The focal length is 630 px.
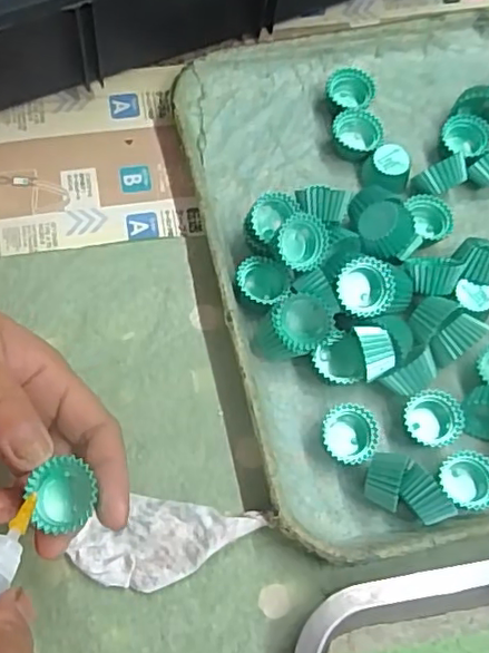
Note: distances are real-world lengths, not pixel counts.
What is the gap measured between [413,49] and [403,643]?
1.285ft

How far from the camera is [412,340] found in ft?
1.242

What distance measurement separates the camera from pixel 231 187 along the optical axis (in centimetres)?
42.5

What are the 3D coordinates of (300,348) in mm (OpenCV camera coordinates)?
(29, 14, 362)

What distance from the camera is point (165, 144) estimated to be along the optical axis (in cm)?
43.7

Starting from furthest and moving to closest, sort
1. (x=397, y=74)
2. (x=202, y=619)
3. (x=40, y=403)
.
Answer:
(x=397, y=74)
(x=202, y=619)
(x=40, y=403)

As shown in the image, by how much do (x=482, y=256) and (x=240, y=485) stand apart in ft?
0.649

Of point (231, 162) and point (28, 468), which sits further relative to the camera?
point (231, 162)

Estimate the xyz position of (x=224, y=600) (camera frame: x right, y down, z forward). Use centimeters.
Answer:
(-1.2, 14.9, 32.8)

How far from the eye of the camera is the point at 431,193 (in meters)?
0.423

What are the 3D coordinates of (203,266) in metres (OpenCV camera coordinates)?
(-0.028, -0.035, 0.403)

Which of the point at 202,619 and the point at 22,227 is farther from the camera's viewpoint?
the point at 22,227

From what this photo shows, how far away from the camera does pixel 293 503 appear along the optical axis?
33.8 cm

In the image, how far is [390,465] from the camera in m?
0.342

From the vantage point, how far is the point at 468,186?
1.460ft

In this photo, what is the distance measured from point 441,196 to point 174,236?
17.2 centimetres

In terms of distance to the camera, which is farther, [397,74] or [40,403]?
[397,74]

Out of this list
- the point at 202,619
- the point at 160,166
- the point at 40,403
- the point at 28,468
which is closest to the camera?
the point at 28,468

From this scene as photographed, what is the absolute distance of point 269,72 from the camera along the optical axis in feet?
1.497

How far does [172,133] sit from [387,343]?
20.7cm

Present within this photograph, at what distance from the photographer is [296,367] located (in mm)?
380

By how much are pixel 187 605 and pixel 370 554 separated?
100mm

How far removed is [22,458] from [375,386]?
210 millimetres
